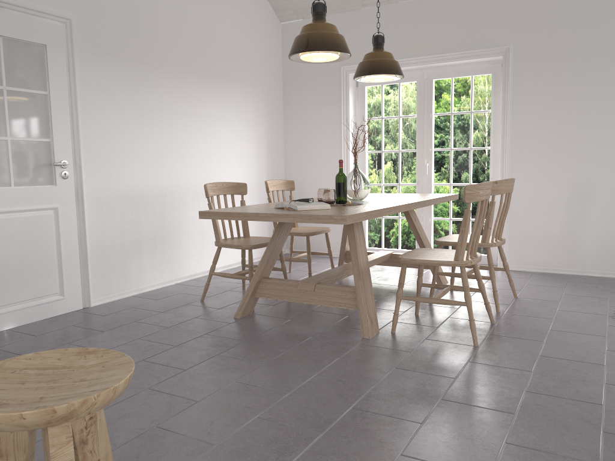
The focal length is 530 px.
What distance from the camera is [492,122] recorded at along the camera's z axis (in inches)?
205

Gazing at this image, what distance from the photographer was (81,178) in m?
3.85

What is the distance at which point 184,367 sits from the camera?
106 inches

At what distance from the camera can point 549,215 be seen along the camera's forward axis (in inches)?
191

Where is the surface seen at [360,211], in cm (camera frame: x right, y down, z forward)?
(30, -11, 300)

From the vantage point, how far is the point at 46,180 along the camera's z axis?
365 centimetres

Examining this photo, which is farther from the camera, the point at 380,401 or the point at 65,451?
the point at 380,401

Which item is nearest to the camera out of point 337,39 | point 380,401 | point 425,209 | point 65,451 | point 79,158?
point 65,451

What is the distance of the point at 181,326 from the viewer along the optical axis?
3414 mm

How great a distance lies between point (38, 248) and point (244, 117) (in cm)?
259

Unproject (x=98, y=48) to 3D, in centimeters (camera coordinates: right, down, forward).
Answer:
(-155, -134, 393)

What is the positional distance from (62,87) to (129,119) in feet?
1.97

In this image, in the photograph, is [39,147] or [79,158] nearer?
[39,147]

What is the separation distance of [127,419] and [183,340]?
1.01 meters

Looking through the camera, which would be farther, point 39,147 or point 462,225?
point 39,147

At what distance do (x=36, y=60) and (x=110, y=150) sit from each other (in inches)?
31.3

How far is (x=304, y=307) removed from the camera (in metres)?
3.85

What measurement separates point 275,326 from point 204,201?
6.59ft

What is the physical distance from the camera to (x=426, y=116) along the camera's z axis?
5.52 m

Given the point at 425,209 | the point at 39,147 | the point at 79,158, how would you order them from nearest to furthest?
the point at 39,147 → the point at 79,158 → the point at 425,209

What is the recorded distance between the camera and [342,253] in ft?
15.7

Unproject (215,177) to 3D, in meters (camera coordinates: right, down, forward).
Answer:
(-0.89, -0.51, 5.15)

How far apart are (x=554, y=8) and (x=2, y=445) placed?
200 inches
